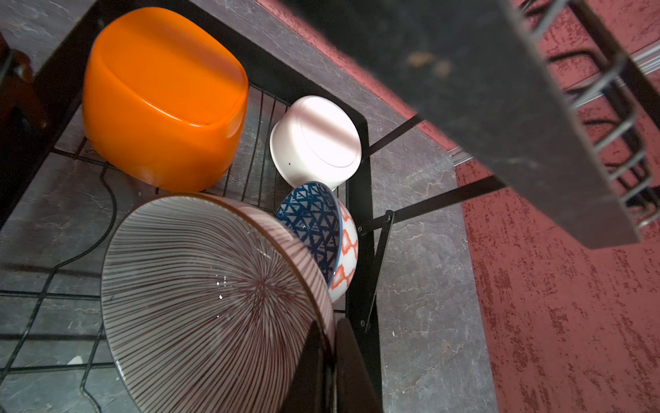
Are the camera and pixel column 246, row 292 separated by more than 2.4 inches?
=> Yes.
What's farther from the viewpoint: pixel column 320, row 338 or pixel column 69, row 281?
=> pixel column 69, row 281
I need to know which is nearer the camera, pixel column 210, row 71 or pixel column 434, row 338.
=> pixel column 210, row 71
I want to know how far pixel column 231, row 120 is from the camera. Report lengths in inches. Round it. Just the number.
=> 7
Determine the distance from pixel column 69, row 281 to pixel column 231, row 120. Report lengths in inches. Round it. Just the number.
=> 6
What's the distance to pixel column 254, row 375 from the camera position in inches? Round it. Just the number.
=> 5
